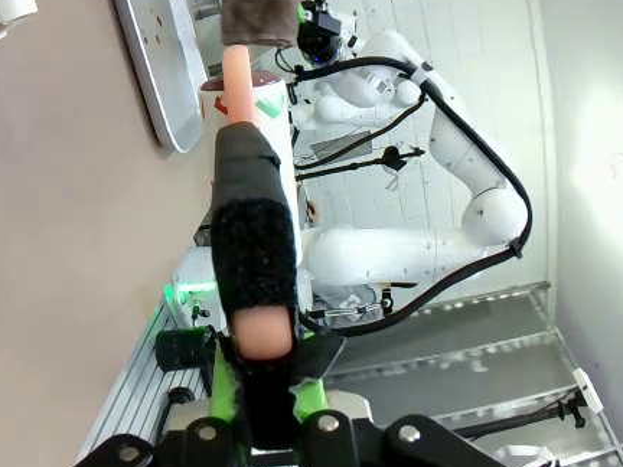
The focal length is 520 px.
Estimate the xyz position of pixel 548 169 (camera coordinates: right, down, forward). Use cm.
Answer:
(188.3, -50.5, 382.3)

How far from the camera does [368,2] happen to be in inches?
142.03

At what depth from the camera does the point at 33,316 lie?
38.6 cm

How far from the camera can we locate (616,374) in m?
3.209

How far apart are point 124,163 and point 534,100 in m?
3.704

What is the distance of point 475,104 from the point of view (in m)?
3.741

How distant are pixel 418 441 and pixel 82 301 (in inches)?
17.39

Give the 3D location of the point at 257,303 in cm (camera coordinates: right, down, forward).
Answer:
(-1.2, 1.6, 11.8)

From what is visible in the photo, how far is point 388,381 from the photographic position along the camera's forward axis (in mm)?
3980

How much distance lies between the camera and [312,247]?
3.365ft

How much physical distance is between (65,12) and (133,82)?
0.176 meters

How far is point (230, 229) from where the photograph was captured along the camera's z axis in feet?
0.373

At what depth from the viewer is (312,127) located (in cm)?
228.1

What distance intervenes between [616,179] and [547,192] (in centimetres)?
98.0

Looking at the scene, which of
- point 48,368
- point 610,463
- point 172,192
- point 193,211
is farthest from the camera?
point 610,463

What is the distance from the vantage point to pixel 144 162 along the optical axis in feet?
2.199

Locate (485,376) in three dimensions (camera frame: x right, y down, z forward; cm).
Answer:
(133.6, 108.8, 373.3)

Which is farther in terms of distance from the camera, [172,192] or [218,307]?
[218,307]

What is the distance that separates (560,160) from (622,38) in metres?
1.285

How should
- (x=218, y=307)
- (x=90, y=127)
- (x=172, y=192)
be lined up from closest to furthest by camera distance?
(x=90, y=127)
(x=172, y=192)
(x=218, y=307)

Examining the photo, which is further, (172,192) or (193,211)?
(193,211)

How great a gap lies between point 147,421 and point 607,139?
318.8 centimetres

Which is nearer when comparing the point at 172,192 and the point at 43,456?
the point at 43,456
